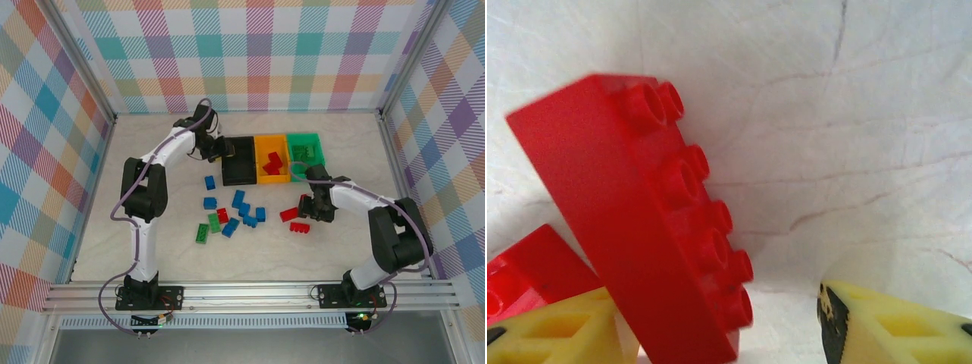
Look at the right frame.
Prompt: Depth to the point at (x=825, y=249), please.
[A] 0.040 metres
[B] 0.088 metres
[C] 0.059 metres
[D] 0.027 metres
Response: [B]

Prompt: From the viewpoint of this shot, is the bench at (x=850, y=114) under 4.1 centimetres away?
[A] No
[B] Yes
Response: [A]

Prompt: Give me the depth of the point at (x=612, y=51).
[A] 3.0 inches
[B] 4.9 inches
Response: [A]

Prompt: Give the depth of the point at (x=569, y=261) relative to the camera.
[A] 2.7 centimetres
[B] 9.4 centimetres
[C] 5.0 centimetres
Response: [B]

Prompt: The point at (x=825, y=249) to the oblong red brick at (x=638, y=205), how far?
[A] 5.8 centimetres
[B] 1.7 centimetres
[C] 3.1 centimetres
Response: [A]

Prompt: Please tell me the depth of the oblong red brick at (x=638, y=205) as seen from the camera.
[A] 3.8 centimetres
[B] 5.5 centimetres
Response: [B]

